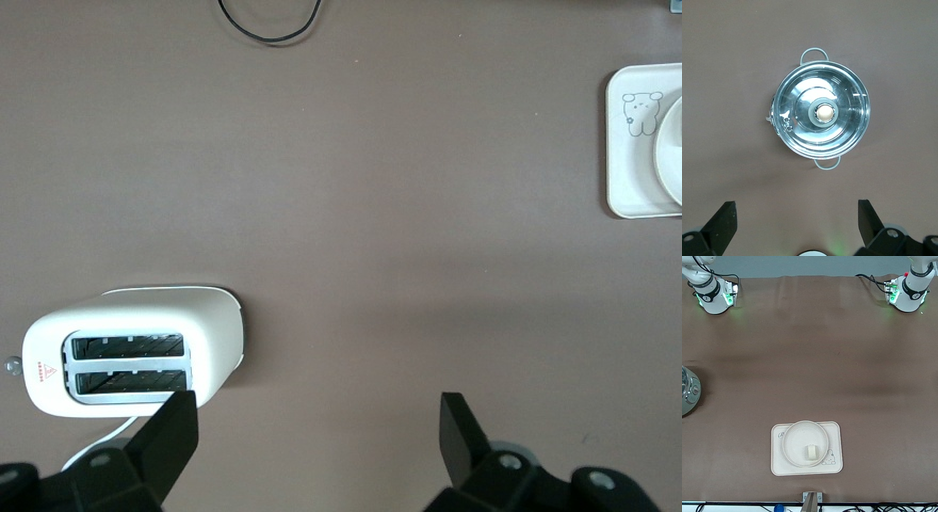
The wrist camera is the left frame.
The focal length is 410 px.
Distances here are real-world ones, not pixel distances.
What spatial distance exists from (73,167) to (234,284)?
29.2 centimetres

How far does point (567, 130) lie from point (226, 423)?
0.686m

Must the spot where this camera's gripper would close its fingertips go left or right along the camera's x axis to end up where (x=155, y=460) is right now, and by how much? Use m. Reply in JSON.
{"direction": "left", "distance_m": 0.045}

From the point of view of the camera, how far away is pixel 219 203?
61.3 centimetres

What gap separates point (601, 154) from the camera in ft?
2.020

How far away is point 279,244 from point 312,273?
0.067 meters

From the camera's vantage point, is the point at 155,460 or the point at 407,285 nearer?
the point at 155,460

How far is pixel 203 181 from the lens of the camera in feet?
2.000

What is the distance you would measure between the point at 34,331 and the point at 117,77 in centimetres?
37.2

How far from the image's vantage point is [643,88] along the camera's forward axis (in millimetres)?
606

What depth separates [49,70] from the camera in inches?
23.32

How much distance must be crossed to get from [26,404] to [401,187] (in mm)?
664

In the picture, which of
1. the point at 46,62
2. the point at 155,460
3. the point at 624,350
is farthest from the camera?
the point at 624,350

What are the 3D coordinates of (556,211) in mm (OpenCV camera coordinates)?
(320, -76, 622)

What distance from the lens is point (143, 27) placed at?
1.934 ft

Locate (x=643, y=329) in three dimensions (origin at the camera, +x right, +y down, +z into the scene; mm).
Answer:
(467, 107, 640)

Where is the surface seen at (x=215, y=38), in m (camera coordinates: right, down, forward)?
(-0.186, -0.320, 0.593)

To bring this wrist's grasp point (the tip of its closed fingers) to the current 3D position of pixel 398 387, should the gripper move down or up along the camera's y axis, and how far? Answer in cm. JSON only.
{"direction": "down", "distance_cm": 13.4}

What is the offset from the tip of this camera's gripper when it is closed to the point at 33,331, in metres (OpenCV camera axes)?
(-0.342, 0.018, 0.299)

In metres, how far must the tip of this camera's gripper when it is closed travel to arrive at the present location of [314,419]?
0.515

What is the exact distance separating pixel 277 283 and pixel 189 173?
0.683 ft

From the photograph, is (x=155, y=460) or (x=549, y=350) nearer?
(x=155, y=460)

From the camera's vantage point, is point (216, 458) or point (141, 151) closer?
point (141, 151)

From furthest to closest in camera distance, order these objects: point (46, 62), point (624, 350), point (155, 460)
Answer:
1. point (624, 350)
2. point (46, 62)
3. point (155, 460)

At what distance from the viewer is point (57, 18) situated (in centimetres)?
58.7

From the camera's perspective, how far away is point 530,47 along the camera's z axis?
0.601 metres

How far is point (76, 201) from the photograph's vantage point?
23.97 inches
